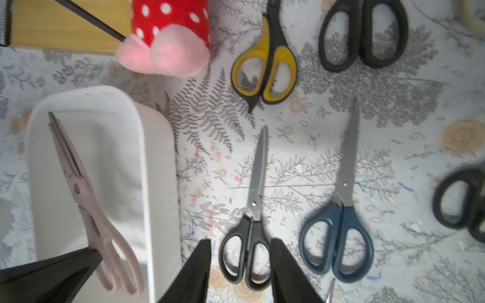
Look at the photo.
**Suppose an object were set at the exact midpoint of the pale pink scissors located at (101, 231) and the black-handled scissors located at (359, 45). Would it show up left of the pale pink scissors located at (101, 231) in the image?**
no

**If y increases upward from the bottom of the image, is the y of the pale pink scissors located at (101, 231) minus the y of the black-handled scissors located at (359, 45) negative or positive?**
negative

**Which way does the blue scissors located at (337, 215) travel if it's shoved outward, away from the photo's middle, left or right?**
right

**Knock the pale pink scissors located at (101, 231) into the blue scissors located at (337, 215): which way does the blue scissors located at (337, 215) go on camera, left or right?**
right

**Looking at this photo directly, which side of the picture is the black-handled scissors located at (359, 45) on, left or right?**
right

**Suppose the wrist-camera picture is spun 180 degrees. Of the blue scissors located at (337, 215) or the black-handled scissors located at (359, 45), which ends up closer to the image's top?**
the blue scissors

